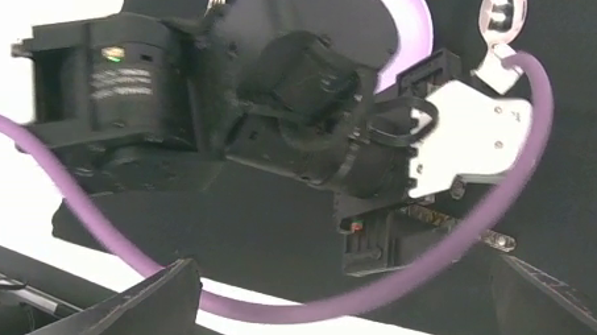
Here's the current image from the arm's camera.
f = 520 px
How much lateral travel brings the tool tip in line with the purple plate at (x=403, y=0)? 0.057 meters right
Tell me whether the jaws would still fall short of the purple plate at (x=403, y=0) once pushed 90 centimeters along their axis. no
